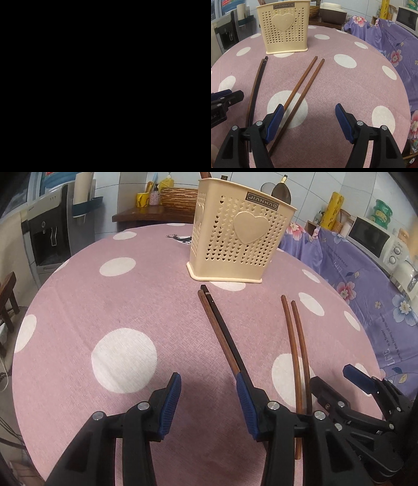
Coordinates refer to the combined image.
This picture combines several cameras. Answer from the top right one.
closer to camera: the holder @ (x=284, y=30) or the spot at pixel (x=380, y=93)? the spot at pixel (x=380, y=93)
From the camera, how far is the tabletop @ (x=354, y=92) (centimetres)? 17.5 cm
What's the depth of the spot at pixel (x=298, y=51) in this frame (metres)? 0.261 m
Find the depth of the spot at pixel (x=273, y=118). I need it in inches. 3.3 in
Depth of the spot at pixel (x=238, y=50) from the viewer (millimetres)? 276 mm
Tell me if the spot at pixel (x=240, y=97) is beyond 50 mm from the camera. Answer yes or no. yes
